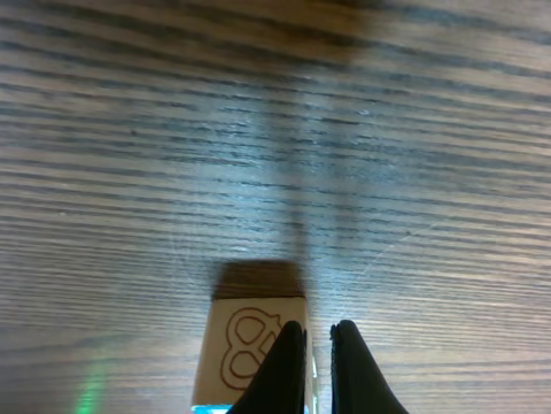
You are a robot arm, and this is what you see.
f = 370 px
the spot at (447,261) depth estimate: 95 millimetres
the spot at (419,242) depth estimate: 91 millimetres
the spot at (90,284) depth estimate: 114 millimetres
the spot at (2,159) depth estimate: 81 millimetres
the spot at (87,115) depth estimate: 71 millimetres
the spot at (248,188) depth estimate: 81 millimetres
